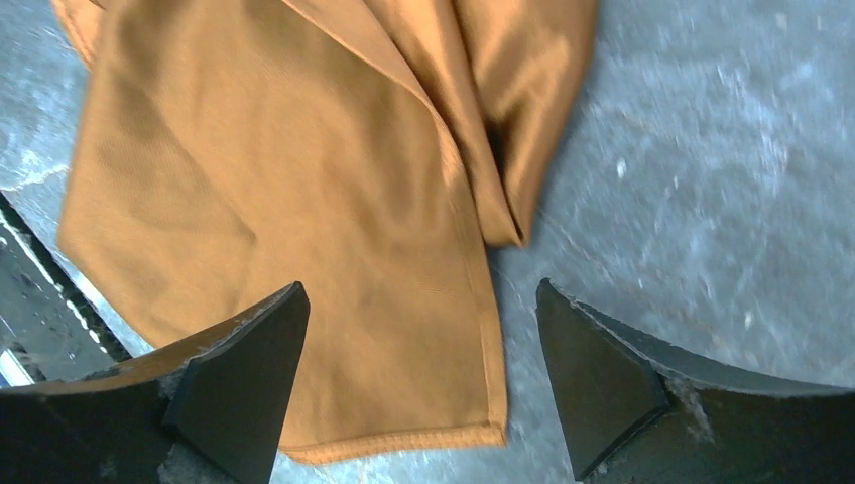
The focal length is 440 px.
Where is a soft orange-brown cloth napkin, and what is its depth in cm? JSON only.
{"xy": [319, 136], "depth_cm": 17.1}
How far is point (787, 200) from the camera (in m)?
0.156
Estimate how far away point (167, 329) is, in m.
0.184
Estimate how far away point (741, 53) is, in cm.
15.8
